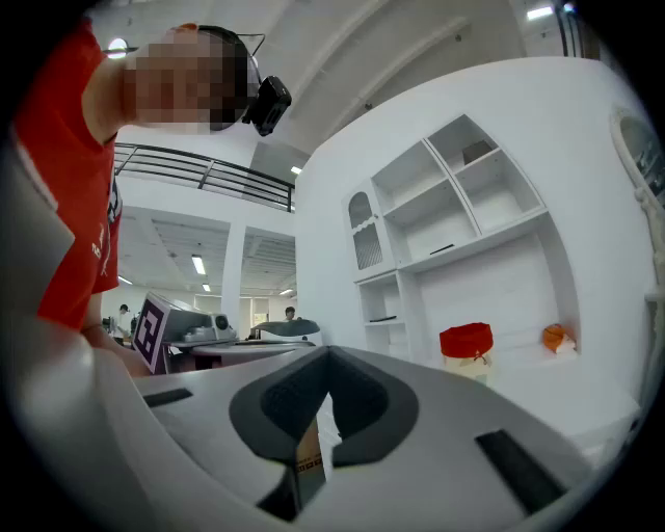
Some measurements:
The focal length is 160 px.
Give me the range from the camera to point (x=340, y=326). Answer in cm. It's roughly 128.1 cm from the lens.
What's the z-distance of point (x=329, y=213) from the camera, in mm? Depth: 1655 mm.
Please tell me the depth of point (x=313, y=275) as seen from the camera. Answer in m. 1.753 m from the camera.
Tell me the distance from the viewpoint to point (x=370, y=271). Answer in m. Roughly 0.813 m from the viewpoint.
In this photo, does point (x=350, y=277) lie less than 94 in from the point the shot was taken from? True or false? true
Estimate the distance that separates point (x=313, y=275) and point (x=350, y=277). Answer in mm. Straight line: 605 mm.
